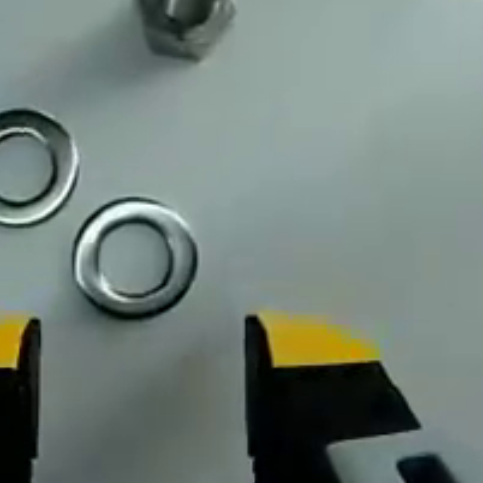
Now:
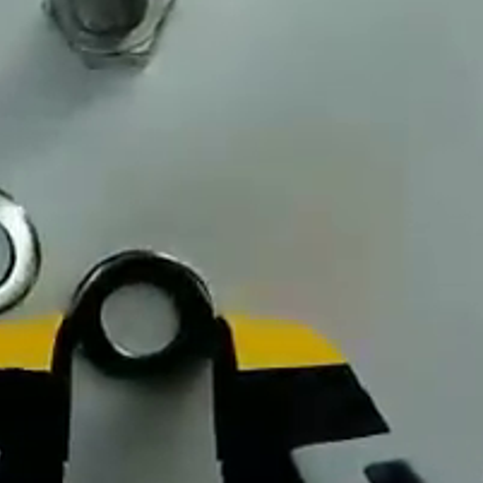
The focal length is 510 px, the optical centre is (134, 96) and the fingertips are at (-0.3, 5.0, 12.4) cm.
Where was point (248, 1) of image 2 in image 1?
[286, 36]
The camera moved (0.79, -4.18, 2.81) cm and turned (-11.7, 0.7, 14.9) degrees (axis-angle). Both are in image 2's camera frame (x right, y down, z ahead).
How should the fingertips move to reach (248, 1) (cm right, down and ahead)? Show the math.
In image 1: (286, 36)
Lens distortion: small
With the camera's turn undone = (286, 36) rotated by (11.7, -0.7, -14.9) degrees = (252, -111)
Disparity in y = -111 - 1 = -112 px
Pixels from centre = -111 - 96 = -207 px
Depth = (focal length * move down - pixels from centre * move ahead) / disparity = (510 * (-4.18) - (-207) * 2.81) / (-112) = (-2131.8 - (-581.67)) / (-112) = -1550.13 / (-112) = 13.8 cm
Right of the camera ≈ 3.2 cm
Down from the camera ≈ -2.7 cm
From the fingertips = (right, down, depth) - fingertips = (3.2, -2.7, 13.8) - (-0.3, 5.0, 12.4) = (3.5, -7.7, 1.4) cm
Between the fingers? no
